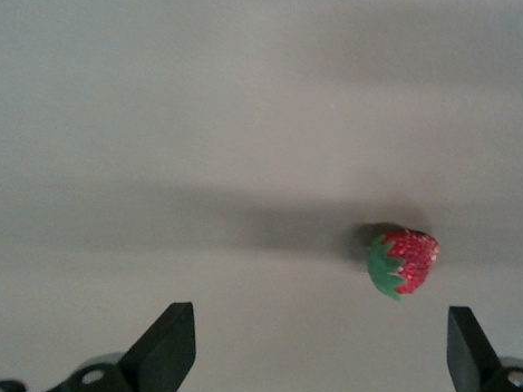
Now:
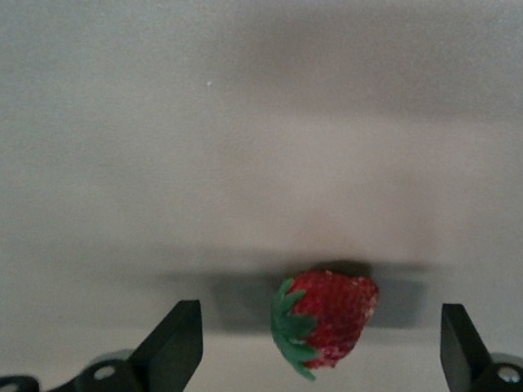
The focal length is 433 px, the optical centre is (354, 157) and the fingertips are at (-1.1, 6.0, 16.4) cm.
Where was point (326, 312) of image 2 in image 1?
[408, 256]
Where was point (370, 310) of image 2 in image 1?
[434, 256]
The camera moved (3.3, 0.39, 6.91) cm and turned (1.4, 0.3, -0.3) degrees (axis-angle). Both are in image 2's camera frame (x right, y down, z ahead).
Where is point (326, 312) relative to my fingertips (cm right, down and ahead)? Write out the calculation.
Match in image 1: (408, 256)
Lens distortion: small
Without the rotation = (408, 256) rotated by (-1.4, -0.3, 0.3) degrees = (405, 267)
Disparity in x = 405 − 326 = 79 px
Pixels from centre = 405 − 354 = 51 px
Depth = (focal length × move right − pixels from centre × move ahead) ÷ disparity = (433 × 3.3 − 51 × 6.91) ÷ 79 = (1428.9 − 352.41) ÷ 79 = 1076.49 ÷ 79 = 13.6 cm
Right of the camera = (x − centre x) × depth ÷ focal length = (326 − 354) × 13.6 ÷ 433 = -0.9 cm
Down from the camera = (y − centre y) × depth ÷ focal length = (312 − 157) × 13.6 ÷ 433 = 4.9 cm
From the fingertips = (right, down, depth) − fingertips = (-0.9, 4.9, 13.6) − (-1.1, 6.0, 16.4) = (0.2, -1.1, -2.8) cm
Between the fingers? maybe
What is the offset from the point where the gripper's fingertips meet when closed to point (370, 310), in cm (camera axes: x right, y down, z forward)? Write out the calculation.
Match in image 1: (434, 256)
Lens distortion: small
Without the rotation = (434, 256) rotated by (-1.4, -0.3, 0.3) degrees = (432, 268)
Disparity in x = 432 − 370 = 62 px
Pixels from centre = 432 − 354 = 78 px
Depth = (focal length × move right − pixels from centre × move ahead) ÷ disparity = (433 × 3.3 − 78 × 6.91) ÷ 62 = (1428.9 − 538.98) ÷ 62 = 889.92 ÷ 62 = 14.4 cm
Right of the camera = (x − centre x) × depth ÷ focal length = (370 − 354) × 14.4 ÷ 433 = 0.5 cm
Down from the camera = (y − centre y) × depth ÷ focal length = (310 − 157) × 14.4 ÷ 433 = 5.1 cm
From the fingertips = (right, down, depth) − fingertips = (0.5, 5.1, 14.4) − (-1.1, 6.0, 16.4) = (1.6, -0.9, -2.0) cm
Between the fingers? maybe
